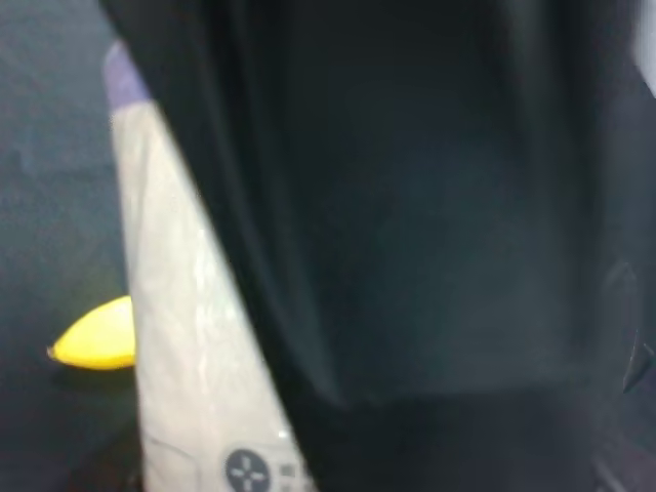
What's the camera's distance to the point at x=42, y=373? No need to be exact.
Somewhere near 31 cm.
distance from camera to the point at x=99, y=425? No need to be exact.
That's 31 cm.
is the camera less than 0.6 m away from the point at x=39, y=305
Yes.
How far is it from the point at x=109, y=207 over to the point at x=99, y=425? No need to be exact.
Estimated: 12 cm.
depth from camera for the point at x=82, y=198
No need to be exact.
Close to 35 cm.
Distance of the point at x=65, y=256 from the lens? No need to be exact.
It's 33 cm away.
